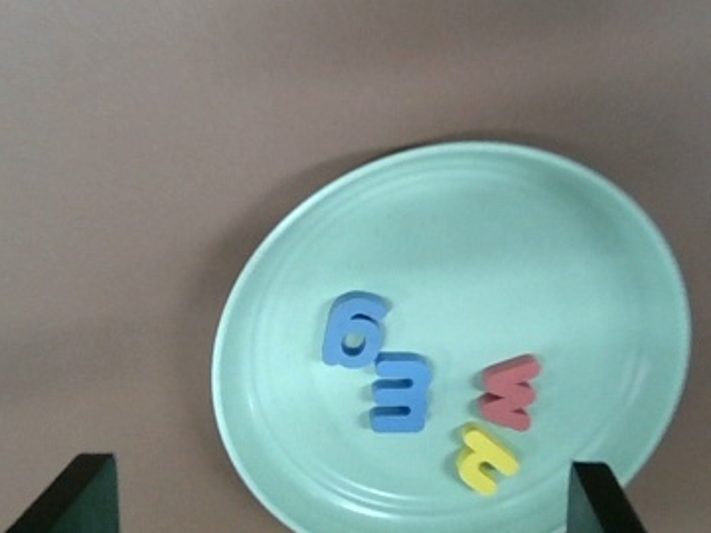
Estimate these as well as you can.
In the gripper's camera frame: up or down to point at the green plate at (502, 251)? Move up in the image.
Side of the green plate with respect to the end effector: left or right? right
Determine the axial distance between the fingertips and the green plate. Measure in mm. Around 165 mm to go.
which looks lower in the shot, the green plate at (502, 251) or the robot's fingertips The robot's fingertips are lower in the shot.
